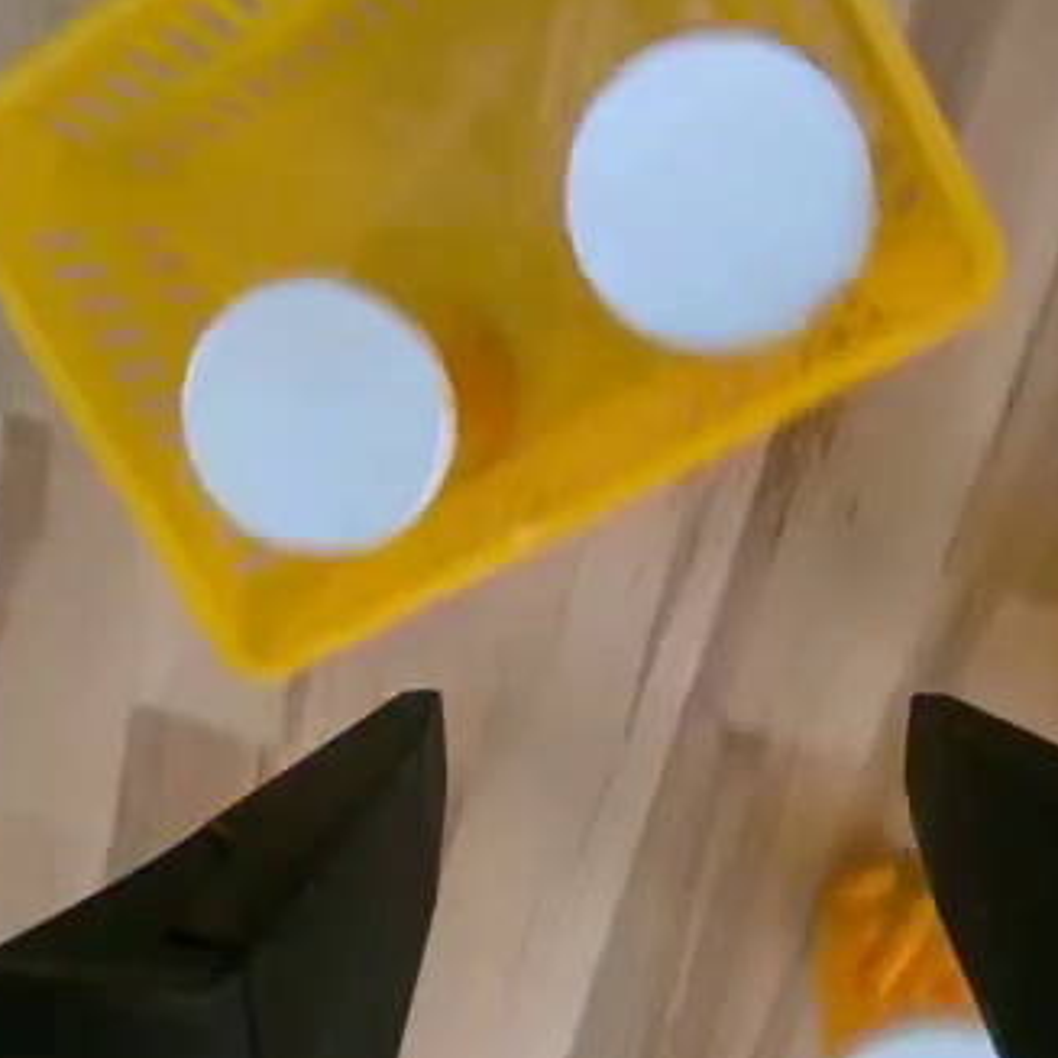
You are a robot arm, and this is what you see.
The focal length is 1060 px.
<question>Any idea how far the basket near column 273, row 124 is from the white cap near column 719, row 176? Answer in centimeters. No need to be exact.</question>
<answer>That's roughly 12 cm.</answer>
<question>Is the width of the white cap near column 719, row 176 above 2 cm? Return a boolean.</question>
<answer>True</answer>
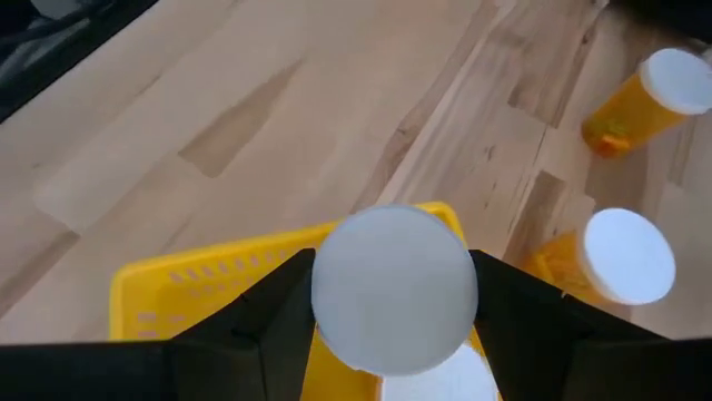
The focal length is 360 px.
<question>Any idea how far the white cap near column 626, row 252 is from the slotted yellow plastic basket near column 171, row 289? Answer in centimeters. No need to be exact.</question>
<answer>That's roughly 22 cm.</answer>
